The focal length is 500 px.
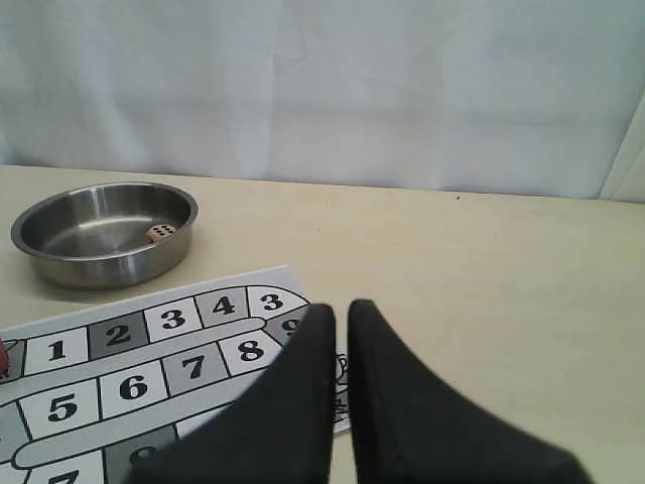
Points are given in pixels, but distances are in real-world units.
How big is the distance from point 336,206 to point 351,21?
0.235 m

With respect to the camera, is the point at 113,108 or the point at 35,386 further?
the point at 113,108

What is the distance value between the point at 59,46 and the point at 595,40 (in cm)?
69.1

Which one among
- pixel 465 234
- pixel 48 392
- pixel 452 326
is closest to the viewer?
pixel 48 392

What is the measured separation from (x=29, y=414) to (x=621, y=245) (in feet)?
2.027

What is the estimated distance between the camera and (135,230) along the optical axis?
58.5cm

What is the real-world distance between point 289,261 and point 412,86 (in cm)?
29.9

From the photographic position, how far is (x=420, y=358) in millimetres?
413

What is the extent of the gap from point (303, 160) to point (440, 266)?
279mm

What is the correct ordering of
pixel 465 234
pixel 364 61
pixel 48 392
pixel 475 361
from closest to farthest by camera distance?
pixel 48 392 → pixel 475 361 → pixel 465 234 → pixel 364 61

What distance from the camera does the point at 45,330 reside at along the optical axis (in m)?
0.431

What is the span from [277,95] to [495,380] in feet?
1.508

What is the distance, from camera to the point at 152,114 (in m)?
0.711

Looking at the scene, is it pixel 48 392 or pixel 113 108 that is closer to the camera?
pixel 48 392

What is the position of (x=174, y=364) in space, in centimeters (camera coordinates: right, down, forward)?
(-11.7, 11.4, 39.9)

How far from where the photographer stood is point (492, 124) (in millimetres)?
674

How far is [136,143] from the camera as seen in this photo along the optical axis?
2.411 ft

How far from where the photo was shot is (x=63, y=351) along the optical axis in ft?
1.345

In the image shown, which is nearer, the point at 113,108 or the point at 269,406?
the point at 269,406

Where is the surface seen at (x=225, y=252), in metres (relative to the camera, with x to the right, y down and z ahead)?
(-0.107, 0.033, 0.550)

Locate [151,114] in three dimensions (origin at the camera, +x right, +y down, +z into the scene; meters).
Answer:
(-0.242, -0.154, 0.711)

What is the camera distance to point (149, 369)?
1.294ft

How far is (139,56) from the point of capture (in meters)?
0.674
